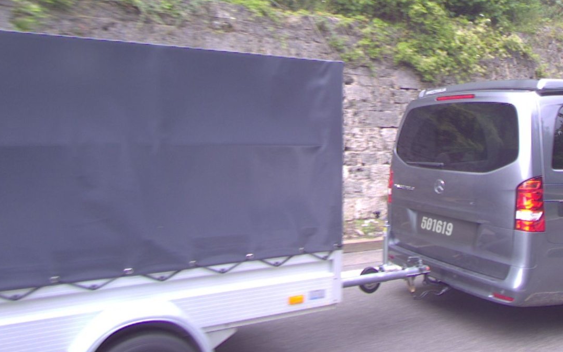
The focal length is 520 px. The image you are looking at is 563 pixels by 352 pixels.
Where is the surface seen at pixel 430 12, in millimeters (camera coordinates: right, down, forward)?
(2744, -2877, 9009)

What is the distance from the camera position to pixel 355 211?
2763mm

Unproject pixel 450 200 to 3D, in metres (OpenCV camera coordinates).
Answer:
(1.05, 0.15, 3.09)

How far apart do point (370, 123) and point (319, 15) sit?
5.57m

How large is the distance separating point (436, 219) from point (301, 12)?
5715 mm

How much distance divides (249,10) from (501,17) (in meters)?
5.37

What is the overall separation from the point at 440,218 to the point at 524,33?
28.4ft

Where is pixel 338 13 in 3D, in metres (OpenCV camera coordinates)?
(0.95, -2.58, 8.36)

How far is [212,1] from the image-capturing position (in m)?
7.41

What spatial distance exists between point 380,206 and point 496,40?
26.6ft

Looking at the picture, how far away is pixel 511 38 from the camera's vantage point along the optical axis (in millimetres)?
9717

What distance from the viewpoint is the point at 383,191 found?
2.84m

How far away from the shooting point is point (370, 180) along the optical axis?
283 cm

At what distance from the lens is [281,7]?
8.30 meters

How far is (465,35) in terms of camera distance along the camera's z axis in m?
9.00

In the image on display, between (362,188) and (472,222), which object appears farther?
(472,222)

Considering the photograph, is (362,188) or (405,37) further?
(405,37)

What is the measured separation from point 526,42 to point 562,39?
4.51 ft

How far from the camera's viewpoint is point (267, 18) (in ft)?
25.3

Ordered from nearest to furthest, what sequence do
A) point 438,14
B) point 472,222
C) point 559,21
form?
1. point 472,222
2. point 438,14
3. point 559,21

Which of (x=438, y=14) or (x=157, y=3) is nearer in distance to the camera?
(x=157, y=3)

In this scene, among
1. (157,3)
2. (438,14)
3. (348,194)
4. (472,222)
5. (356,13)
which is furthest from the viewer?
(438,14)

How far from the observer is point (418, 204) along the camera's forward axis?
2990mm
